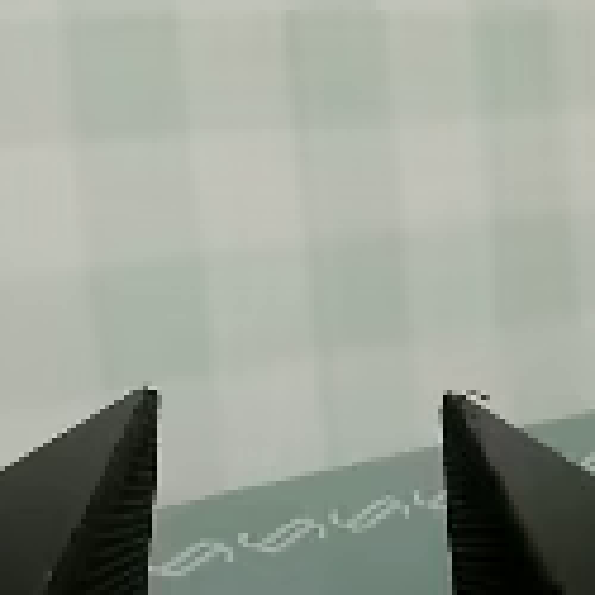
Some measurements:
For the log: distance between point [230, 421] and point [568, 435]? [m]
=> 0.142
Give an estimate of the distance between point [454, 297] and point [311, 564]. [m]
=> 0.106
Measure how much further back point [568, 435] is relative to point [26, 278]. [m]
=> 0.095
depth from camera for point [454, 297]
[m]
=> 0.413
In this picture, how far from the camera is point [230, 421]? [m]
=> 0.376
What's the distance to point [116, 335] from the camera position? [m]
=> 0.358
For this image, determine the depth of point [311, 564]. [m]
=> 0.390
